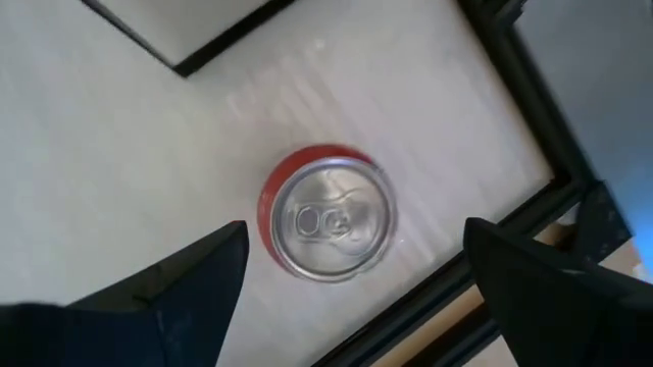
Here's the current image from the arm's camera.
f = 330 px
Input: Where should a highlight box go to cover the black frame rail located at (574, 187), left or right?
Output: right
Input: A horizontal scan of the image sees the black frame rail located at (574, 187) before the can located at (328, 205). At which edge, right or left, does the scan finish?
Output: left
